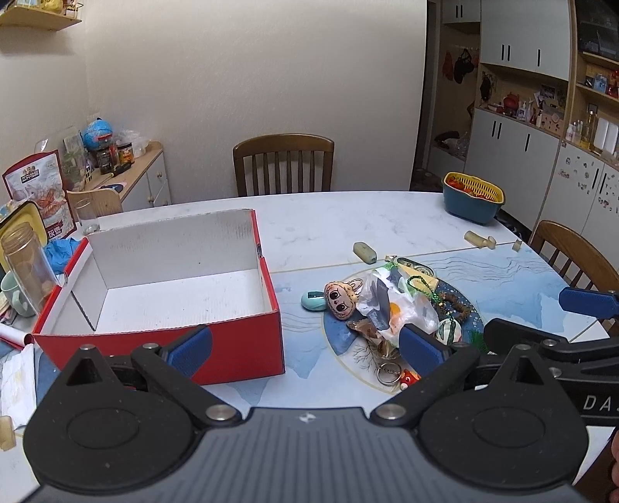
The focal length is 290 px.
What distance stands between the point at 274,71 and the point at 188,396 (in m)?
1.314

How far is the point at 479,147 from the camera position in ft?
7.173

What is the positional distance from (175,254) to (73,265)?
16.7cm

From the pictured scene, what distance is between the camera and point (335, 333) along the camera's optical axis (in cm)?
37.2

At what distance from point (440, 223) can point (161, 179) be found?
1.086 m

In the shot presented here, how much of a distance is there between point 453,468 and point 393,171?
1598 mm

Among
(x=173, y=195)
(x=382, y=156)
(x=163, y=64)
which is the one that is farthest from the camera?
(x=382, y=156)

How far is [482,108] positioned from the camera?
6.694 feet

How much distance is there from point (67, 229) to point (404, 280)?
2.524ft

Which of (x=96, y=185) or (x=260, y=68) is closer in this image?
(x=96, y=185)

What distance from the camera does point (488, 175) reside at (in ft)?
7.069

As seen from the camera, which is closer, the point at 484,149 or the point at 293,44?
the point at 293,44

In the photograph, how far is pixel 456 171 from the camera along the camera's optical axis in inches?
102.88

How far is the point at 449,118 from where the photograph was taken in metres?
2.708

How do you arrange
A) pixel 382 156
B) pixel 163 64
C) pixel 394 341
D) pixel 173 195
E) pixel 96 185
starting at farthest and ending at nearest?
pixel 382 156, pixel 173 195, pixel 163 64, pixel 96 185, pixel 394 341

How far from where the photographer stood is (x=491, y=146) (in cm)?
204.5

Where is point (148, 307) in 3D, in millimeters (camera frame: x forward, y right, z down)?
(393, -242, 75)

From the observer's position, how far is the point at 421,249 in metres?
0.539

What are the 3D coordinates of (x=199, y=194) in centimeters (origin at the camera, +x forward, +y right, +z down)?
(131.3, -51.5, -30.8)

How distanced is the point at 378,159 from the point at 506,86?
6.402ft

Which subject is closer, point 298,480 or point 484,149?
point 298,480

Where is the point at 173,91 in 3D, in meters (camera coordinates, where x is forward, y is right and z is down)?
(1.003, -0.571, -0.717)

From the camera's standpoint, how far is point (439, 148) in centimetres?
278.7
